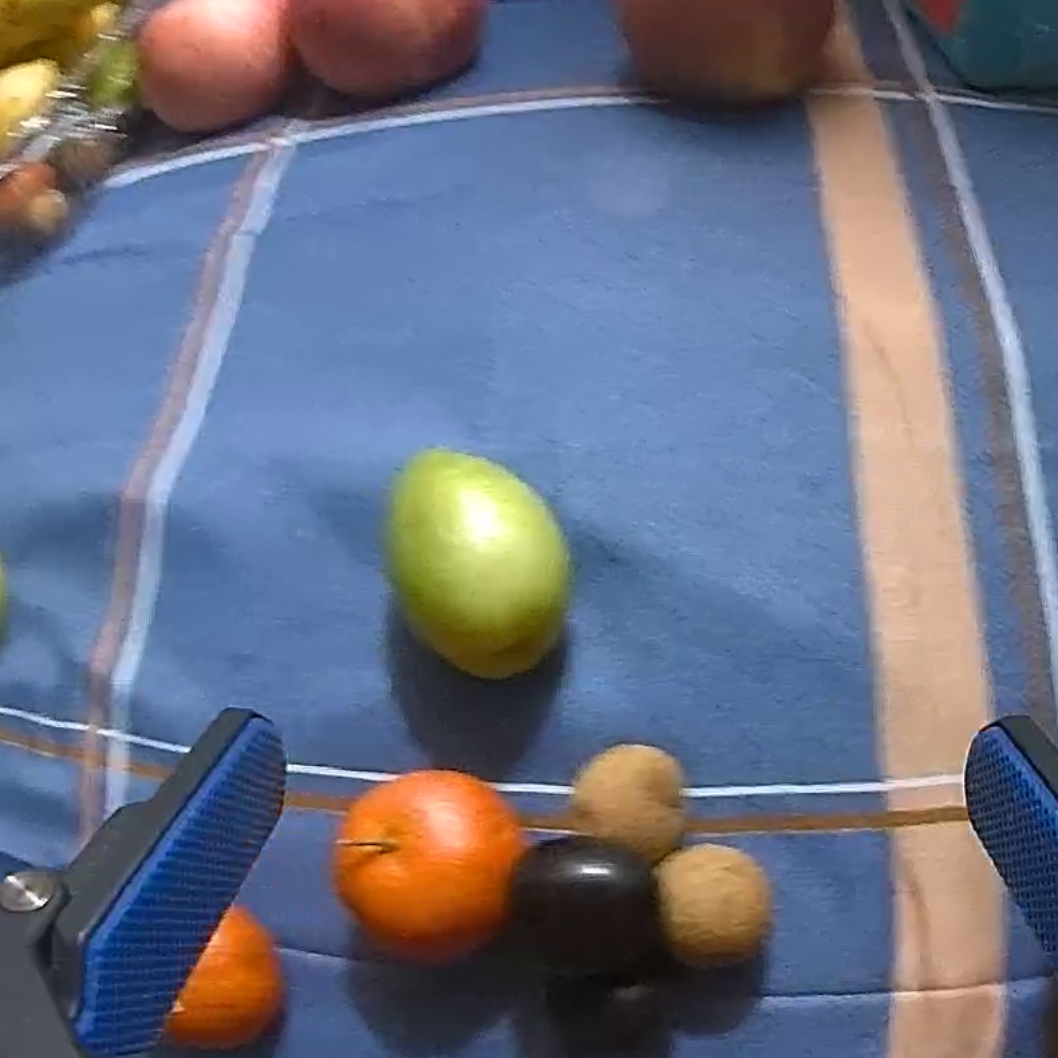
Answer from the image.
Operator: If the image were flipped so that left becomes right, which side of the green fruit at (481, 568) would the small orange at (228, 1003) be on, right or left?
Robot: Right.
Operator: Which is horizontally closer to the image's right edge, the green fruit at (481, 568) or the small orange at (228, 1003)?
Robot: The green fruit.
Operator: Scrolling through this picture from its lower end, which of the green fruit at (481, 568) or the small orange at (228, 1003) do you come across first?
Robot: The small orange.
